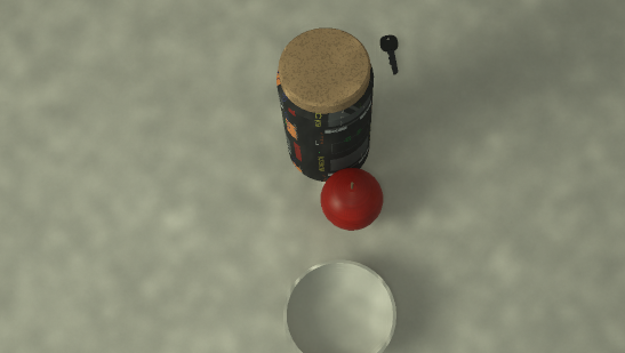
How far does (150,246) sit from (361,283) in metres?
0.213

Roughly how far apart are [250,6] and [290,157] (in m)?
0.202

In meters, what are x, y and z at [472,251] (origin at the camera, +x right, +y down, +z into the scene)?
(0.155, 0.073, 0.667)

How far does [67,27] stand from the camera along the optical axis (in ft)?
2.616

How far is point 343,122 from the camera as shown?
59.1cm

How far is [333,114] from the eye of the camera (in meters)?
0.581

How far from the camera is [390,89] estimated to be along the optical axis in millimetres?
745

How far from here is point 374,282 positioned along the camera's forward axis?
0.640 m

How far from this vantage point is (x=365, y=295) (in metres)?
0.648

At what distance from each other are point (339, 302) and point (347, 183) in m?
0.112

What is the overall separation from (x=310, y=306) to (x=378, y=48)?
29.8cm

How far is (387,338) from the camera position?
0.611 meters

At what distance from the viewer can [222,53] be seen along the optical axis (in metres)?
0.774

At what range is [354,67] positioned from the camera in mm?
579

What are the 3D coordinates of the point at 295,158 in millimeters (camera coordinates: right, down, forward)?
(-17, -18, 683)

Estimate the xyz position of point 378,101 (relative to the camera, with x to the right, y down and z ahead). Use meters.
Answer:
(0.070, -0.080, 0.740)
